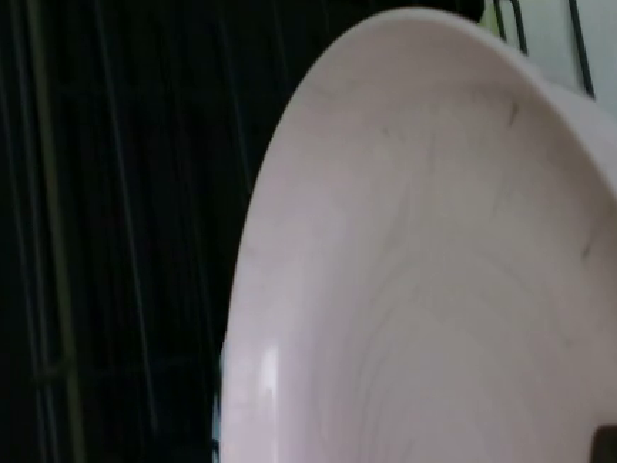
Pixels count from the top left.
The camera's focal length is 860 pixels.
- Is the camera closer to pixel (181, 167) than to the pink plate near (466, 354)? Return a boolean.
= false
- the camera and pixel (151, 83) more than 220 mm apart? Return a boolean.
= true
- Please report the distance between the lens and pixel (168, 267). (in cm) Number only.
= 37.8
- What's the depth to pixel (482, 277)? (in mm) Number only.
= 179
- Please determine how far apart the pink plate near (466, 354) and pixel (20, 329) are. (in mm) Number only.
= 218
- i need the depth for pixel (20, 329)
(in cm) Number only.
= 34.7
